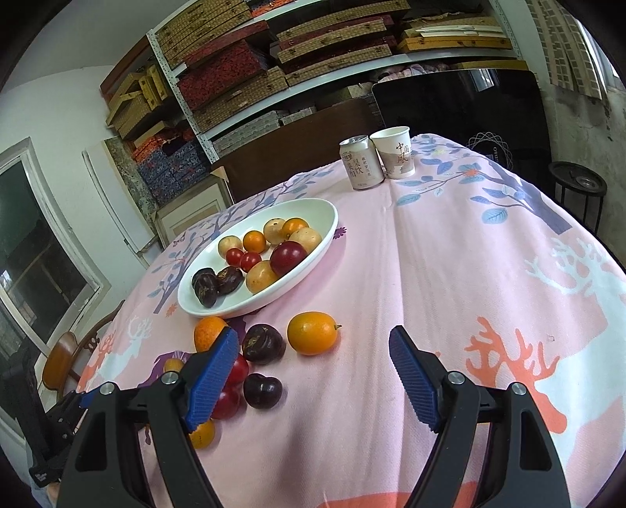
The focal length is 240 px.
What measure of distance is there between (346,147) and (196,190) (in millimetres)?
1130

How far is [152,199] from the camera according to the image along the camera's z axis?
1.39 meters

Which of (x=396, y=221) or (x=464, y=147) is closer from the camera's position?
(x=396, y=221)

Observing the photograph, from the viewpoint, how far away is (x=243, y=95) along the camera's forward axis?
932 millimetres

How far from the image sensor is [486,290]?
157 millimetres

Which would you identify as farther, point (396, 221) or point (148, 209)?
point (148, 209)

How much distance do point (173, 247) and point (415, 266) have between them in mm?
683

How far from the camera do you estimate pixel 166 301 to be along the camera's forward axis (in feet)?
1.28

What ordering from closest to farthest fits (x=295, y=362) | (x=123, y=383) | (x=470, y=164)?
(x=295, y=362), (x=123, y=383), (x=470, y=164)

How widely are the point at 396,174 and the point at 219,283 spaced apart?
33.5 centimetres

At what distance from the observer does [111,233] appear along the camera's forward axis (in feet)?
3.52

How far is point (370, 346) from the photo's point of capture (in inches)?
6.87

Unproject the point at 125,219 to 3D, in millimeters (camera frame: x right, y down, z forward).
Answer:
(-1211, -307, 1174)

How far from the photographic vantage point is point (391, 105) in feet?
2.75

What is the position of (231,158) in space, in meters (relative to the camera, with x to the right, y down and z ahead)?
(-0.446, -0.582, 1.147)

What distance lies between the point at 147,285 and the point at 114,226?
1067 millimetres

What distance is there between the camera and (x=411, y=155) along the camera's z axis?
0.36m

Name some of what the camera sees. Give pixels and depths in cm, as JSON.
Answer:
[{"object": "oval orange kumquat", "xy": [313, 333], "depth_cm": 18.0}]
